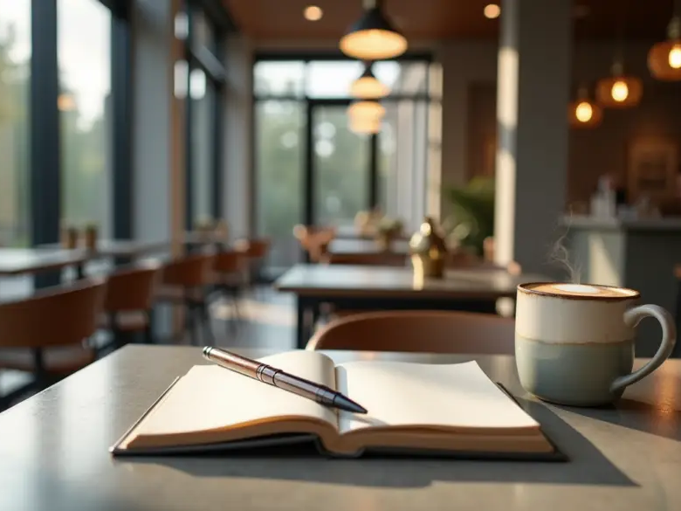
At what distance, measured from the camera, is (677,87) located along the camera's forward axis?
9736mm

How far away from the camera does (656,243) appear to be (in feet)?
15.1

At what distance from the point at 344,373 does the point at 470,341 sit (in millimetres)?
659

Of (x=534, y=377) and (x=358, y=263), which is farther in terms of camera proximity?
(x=358, y=263)

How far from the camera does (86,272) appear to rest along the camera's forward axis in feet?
16.5

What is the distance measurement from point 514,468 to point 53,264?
3224 mm

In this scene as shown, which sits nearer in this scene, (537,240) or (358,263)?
(358,263)

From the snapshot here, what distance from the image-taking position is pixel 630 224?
4.49 meters

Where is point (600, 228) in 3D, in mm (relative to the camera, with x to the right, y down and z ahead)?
(1749, -182, 5068)

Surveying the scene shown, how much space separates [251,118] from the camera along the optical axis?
10.3 m

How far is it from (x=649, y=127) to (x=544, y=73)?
4.82 m

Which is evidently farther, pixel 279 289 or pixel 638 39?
pixel 638 39

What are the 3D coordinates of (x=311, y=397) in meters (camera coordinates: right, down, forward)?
(-0.03, 0.15, 0.77)

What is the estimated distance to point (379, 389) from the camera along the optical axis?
855mm

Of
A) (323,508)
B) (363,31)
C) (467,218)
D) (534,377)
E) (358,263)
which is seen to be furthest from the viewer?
(467,218)

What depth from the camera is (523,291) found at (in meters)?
0.92

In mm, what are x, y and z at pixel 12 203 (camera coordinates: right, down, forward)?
(-1883, -301, 4236)

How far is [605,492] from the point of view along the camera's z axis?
632mm

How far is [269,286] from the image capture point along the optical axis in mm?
10159

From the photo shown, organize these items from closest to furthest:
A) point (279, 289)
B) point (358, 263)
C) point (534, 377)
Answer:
1. point (534, 377)
2. point (279, 289)
3. point (358, 263)

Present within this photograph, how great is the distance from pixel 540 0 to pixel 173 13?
9.81 ft

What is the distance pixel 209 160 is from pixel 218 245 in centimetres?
155

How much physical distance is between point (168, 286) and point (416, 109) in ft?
20.7
